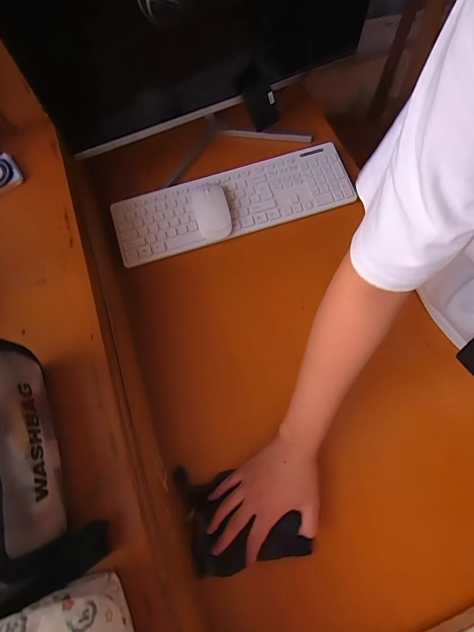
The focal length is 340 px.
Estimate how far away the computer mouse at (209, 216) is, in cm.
59.6
